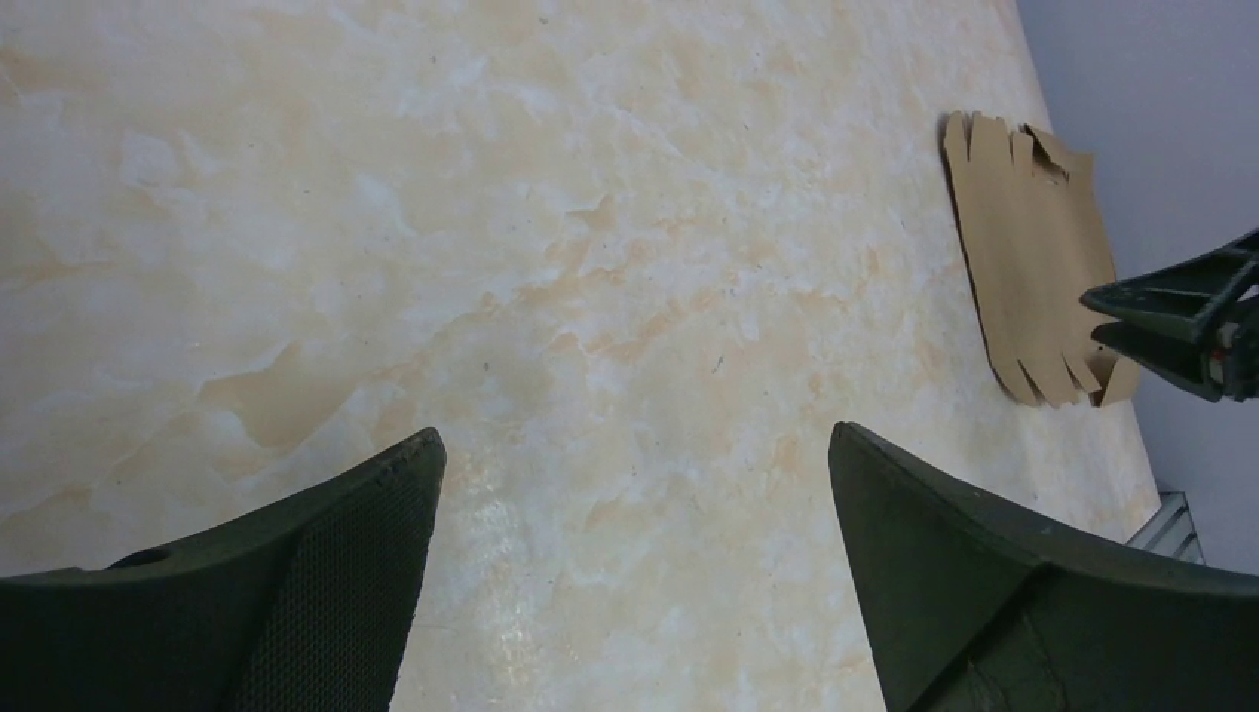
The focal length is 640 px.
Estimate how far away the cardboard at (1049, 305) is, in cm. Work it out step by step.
Physical size: about 25.4 cm
Opposite edges: (1012, 134), (1071, 403)
Apparent size = sqrt((1071 - 1012)^2 + (403 - 134)^2) = 275 px
Depth = focal length * physical size / apparent size = 640 * 25.4 / 275 = 59.1 cm
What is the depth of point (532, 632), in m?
0.230
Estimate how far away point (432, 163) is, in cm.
24.3
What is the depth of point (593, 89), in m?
0.299
